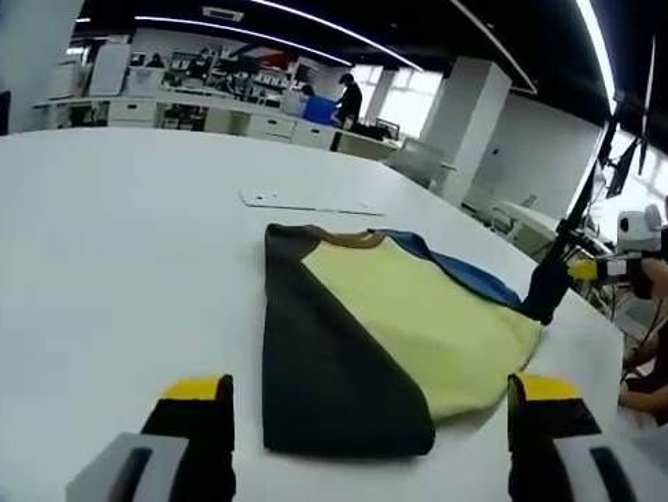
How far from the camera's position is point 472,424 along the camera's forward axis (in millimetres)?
186

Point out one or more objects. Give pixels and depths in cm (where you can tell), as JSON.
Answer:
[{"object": "white table", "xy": [93, 250]}, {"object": "thin pale strip", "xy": [312, 198], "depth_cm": 55.0}, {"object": "garment", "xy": [382, 320], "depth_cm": 26.9}]

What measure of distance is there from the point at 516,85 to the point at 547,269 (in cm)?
532.5

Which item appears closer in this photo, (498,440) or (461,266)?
(498,440)

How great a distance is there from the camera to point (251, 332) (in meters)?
0.224

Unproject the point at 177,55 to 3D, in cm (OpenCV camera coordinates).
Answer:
(-341.4, -403.0, 435.4)

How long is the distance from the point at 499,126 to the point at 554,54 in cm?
214.1

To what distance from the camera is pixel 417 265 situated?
0.412m

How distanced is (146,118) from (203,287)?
6.607 feet

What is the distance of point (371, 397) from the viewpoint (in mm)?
177

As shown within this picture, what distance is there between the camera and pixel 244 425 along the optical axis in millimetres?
151

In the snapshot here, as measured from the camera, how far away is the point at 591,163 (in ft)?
10.040

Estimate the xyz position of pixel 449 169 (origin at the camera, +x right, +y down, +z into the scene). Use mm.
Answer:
(1517, -1104, 3541)

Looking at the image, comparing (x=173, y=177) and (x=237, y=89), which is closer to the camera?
(x=173, y=177)

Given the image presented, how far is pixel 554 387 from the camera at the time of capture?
7.5cm

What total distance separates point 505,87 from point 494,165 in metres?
1.474

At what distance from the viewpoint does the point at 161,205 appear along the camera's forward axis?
0.358 m

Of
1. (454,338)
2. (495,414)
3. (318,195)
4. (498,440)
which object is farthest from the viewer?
(318,195)
